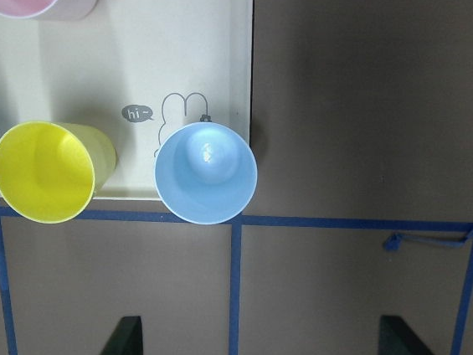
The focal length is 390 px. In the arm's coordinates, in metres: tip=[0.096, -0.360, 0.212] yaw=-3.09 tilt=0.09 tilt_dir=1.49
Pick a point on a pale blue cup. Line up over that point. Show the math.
Pale blue cup: pixel (204, 172)
Where the gripper would land: (250, 195)
Error right in the image ≈ -0.044 m
Error up in the image ≈ 0.025 m
Image right, in the arm's axes = (cos(yaw), sin(yaw)) = (cos(-3.09), sin(-3.09)) = (-0.999, -0.052)
Image up, in the arm's axes = (-sin(yaw), cos(yaw)) = (0.052, -0.999)
Move = error right × image right + error up × image up = -0.044 × (-0.999, -0.052) + 0.025 × (0.052, -0.999) = (0.045, -0.023) m
Goal = tip + move = (0.096, -0.360) + (0.045, -0.023) = (0.141, -0.383) m
Length of the move = √(0.045² + (-0.023)²) = 0.051 m
Lined up already (within 0.02 m)? 0.051 ≥ 0.02, so no
